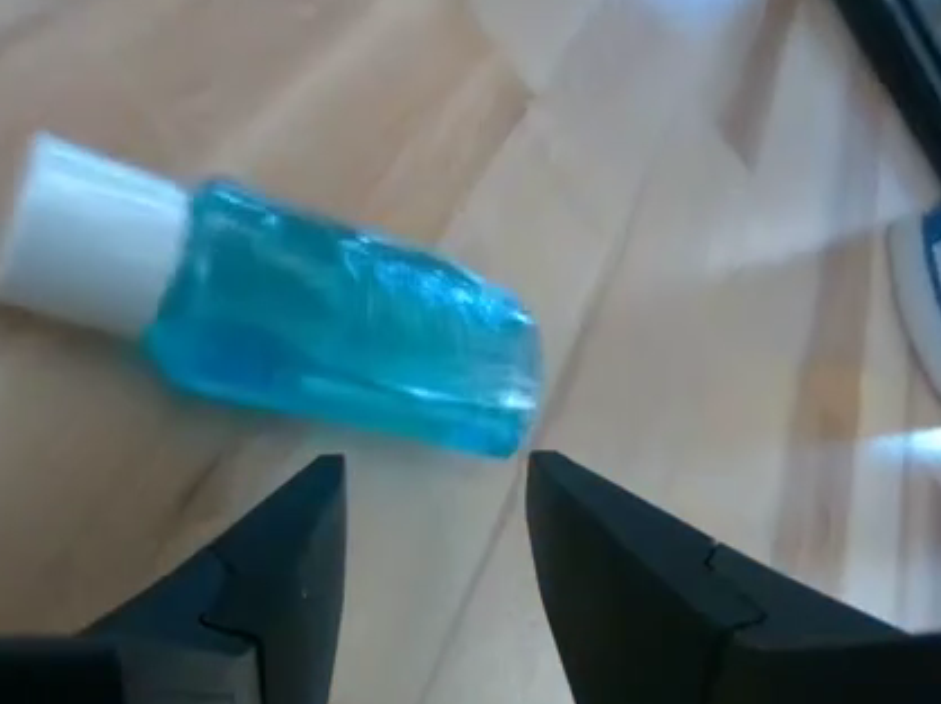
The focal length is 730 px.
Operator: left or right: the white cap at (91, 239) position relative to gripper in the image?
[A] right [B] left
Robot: [B]
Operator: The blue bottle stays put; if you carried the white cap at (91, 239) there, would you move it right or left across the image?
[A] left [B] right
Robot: [B]
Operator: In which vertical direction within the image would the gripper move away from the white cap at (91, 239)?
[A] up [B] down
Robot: [B]
